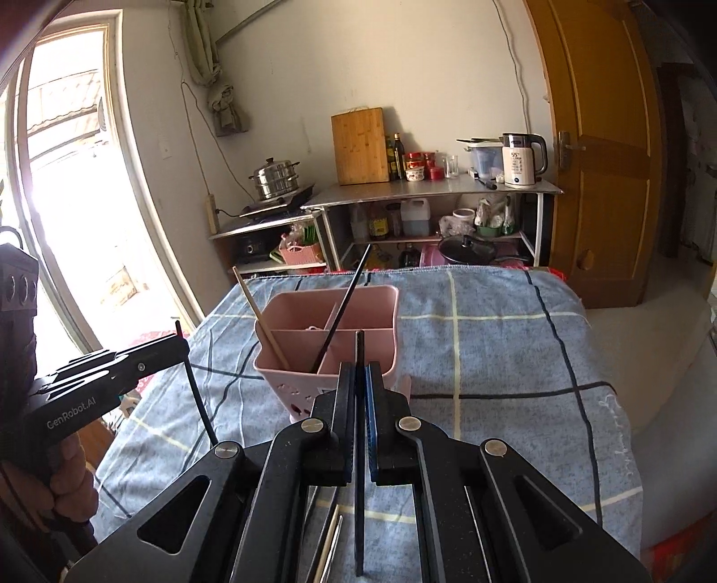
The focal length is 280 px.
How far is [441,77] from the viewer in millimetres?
1075

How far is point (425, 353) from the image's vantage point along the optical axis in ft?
1.232

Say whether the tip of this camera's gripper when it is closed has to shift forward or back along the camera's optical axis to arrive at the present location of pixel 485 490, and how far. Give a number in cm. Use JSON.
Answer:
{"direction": "back", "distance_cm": 7.3}

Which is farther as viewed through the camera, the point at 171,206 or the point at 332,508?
the point at 171,206

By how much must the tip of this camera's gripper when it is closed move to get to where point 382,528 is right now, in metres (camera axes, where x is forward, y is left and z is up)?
(0.066, -0.023, -0.179)

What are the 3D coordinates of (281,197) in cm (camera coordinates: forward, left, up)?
(133.7, 39.4, 54.1)

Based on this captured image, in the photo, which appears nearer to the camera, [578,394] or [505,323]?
[578,394]

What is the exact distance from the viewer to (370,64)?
1121 mm

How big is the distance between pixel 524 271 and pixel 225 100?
1.878m

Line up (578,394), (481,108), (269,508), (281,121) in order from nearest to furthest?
(269,508), (578,394), (481,108), (281,121)

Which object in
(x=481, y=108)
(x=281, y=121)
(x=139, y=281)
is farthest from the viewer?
(x=139, y=281)

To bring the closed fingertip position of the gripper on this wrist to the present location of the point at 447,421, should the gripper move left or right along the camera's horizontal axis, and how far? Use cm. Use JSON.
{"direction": "right", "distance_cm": 10.1}

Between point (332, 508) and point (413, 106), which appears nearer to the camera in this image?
point (332, 508)

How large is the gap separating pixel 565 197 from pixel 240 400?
1.452 metres

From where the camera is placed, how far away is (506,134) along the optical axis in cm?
87.5

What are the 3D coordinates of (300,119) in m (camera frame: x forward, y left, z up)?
(1.402, 0.344, 1.112)

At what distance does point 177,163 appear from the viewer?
1144mm

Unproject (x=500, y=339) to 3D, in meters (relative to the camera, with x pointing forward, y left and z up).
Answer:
(0.363, -0.210, -0.056)

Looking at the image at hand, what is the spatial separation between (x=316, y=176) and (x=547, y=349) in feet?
5.352

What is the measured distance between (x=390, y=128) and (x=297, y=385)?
152.4 cm

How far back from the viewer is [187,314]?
1.427 metres

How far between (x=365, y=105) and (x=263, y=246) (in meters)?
1.031

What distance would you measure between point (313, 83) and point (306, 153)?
18.47 inches

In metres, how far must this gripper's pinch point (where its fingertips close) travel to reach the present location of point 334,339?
0.150

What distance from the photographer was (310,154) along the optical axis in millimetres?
1530

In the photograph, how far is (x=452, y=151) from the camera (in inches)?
51.62

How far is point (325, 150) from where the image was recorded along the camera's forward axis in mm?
1497
